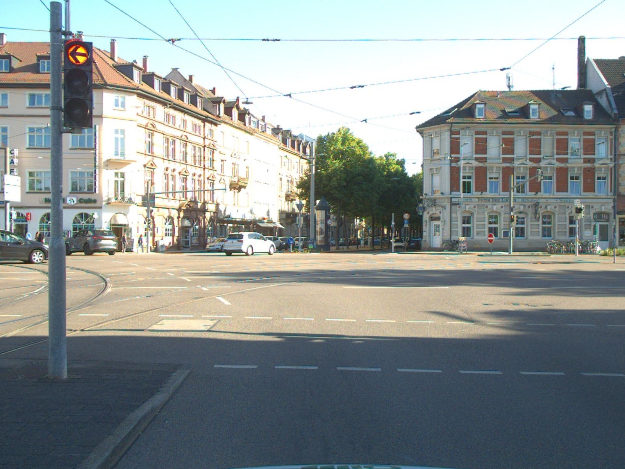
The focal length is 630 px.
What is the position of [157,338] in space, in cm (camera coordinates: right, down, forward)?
(-208, 133, 848)

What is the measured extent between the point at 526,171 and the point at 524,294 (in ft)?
149

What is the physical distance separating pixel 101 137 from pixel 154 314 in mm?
50099

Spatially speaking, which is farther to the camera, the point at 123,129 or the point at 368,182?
the point at 368,182

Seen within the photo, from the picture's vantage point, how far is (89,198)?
57.3m

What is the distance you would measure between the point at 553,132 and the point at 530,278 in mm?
42249

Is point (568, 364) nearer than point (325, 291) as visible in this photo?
Yes

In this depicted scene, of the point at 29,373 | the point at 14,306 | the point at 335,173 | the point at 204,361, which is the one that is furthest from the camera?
the point at 335,173

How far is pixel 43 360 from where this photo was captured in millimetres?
7049

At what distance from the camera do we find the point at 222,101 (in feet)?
254

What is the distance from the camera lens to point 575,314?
1197 cm

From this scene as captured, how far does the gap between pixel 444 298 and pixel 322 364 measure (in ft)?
25.1

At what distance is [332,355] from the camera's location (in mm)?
7749

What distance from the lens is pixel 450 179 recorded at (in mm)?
57724

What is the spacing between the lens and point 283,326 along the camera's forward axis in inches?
386

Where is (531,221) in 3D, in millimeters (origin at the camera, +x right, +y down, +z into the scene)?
(20093, -1127, 57792)

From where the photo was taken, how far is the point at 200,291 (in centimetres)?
1500

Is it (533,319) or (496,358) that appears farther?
(533,319)

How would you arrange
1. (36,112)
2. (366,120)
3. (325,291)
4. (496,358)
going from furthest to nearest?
(36,112)
(366,120)
(325,291)
(496,358)

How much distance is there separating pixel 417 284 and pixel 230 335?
32.7 ft

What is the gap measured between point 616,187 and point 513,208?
978 centimetres

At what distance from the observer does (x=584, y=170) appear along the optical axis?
57959 mm

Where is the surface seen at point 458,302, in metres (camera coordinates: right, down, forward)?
(3.15, 1.39, 13.54)
